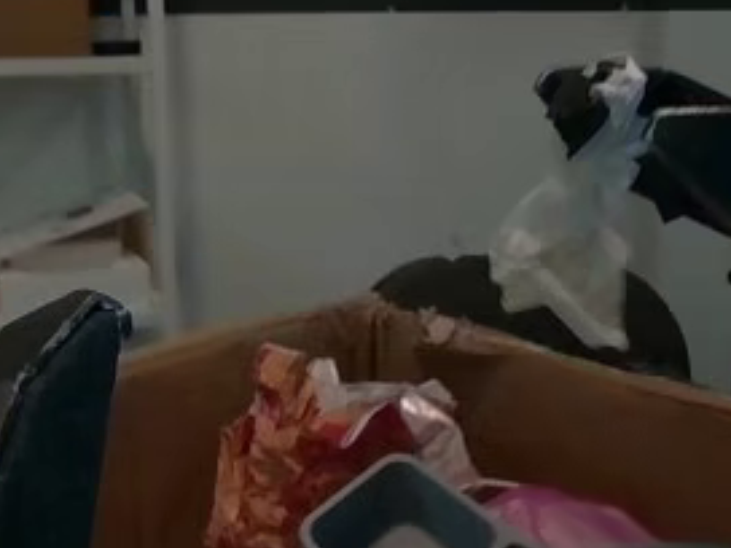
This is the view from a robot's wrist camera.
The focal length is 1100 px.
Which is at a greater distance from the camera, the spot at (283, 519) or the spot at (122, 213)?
the spot at (122, 213)
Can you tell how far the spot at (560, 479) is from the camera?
17.4 inches
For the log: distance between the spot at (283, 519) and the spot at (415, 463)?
3.1 inches
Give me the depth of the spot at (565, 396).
17.2 inches
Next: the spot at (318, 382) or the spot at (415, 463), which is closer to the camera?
the spot at (415, 463)
